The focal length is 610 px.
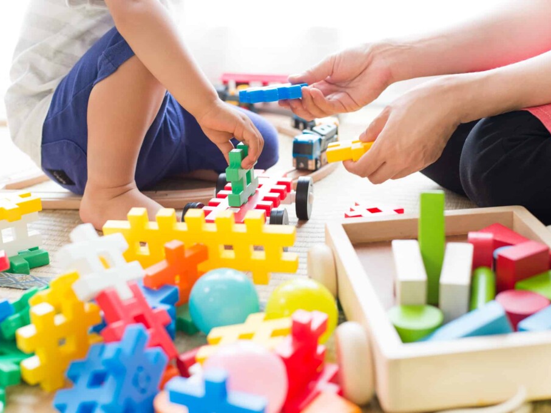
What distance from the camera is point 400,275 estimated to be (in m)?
0.57

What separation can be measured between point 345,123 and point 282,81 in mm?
228

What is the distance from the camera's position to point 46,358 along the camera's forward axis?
573 millimetres

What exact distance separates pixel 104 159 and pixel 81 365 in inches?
19.9

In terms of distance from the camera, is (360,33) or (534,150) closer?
(534,150)

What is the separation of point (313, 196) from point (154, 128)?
12.5 inches

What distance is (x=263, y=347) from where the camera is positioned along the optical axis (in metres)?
0.52

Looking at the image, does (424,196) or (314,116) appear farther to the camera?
(314,116)

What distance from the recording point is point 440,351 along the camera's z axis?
0.50 meters

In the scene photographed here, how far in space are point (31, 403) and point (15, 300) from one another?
19cm

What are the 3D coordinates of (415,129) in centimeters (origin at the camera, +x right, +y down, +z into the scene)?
(17, -10, 77)

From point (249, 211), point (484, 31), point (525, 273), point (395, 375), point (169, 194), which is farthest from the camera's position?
point (169, 194)

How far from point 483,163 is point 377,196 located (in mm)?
296

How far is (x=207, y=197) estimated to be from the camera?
109cm

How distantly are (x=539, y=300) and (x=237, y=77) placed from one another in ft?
4.59

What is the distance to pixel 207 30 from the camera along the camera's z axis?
1.87 meters

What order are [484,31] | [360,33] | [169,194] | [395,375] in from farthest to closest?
[360,33] → [169,194] → [484,31] → [395,375]

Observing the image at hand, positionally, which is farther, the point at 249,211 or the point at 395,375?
the point at 249,211

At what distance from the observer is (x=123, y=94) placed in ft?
3.25

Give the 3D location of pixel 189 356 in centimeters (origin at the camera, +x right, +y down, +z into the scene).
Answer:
(-8, 14, 58)

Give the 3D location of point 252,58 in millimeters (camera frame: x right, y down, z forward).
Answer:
(-70, -457, 1892)

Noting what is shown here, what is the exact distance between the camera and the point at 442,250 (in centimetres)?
63

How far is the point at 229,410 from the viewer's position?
0.46m
